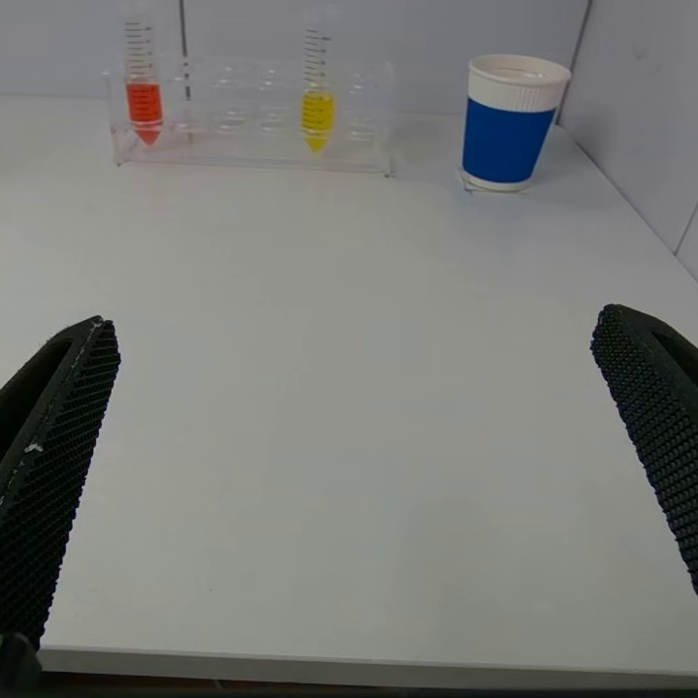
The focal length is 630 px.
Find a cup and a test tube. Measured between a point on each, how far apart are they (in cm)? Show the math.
Cup: pixel (516, 85), depth: about 45.9 cm
Test tube: pixel (317, 117), depth: about 52.0 cm
Gap across the image: about 14.4 cm
Depth gap = 52.0 - 45.9 = 6.1 cm
Distance = sqrt(gap across the image^2 + depth gap^2) = sqrt(14.4^2 + 6.1^2) = 15.6 cm
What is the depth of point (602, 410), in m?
0.316
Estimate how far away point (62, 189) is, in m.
0.491
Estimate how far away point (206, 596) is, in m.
0.228
